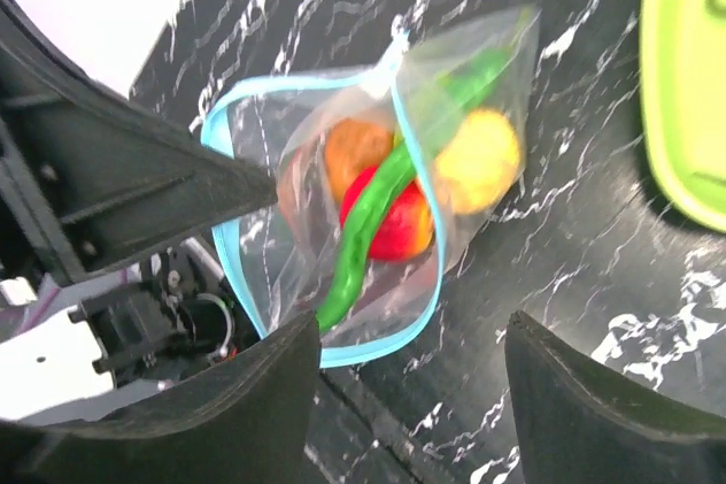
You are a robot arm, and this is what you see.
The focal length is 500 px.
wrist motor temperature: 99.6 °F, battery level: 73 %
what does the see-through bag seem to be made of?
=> it looks like it's made of clear, thin plastic.
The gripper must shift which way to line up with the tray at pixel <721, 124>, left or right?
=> right
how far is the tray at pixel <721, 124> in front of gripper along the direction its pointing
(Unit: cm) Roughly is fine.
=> 22cm
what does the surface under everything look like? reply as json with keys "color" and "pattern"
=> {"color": "black", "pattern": "white marble-like veins"}
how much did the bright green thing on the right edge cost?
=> i can't tell its price from a photo.
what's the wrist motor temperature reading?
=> the wrist motor temperature reads 99.6 °F.
